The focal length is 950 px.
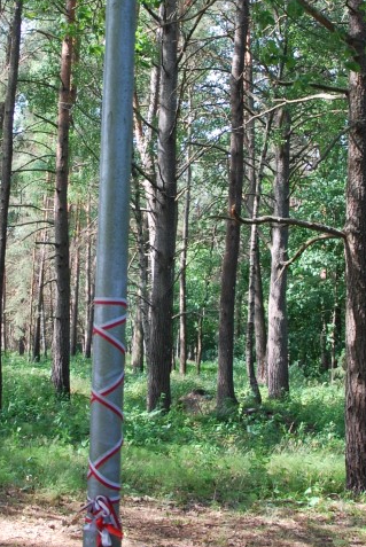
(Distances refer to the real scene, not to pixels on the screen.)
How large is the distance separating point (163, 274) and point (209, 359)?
40641 mm

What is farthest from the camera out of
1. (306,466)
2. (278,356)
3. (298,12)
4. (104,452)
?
(278,356)

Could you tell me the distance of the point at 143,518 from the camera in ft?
33.7

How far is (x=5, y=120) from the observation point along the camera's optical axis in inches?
696

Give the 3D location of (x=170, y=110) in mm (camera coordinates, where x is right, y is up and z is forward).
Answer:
(-218, 2883, 16620)

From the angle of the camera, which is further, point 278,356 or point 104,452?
point 278,356

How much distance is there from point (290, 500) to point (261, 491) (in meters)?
0.55

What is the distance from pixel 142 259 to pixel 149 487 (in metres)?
15.3

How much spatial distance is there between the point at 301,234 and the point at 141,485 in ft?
75.2

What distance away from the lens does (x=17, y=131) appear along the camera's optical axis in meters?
29.1

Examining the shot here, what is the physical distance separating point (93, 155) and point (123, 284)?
66.7ft

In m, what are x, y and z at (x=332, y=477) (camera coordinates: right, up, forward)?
(1.77, -2.42, 11.98)

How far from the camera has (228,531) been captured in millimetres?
10026

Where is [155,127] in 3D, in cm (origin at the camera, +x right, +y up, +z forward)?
(-53, 285, 1835)

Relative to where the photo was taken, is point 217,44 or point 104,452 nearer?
point 104,452

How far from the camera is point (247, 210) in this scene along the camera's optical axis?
110 feet

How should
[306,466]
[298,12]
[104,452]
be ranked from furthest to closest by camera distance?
[306,466] → [298,12] → [104,452]

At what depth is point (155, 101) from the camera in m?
19.7

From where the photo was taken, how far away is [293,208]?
37.9 meters

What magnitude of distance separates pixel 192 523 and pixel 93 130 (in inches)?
559

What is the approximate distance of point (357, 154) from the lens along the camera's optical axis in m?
11.1

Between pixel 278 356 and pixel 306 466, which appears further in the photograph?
pixel 278 356

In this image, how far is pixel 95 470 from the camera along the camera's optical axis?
3146mm
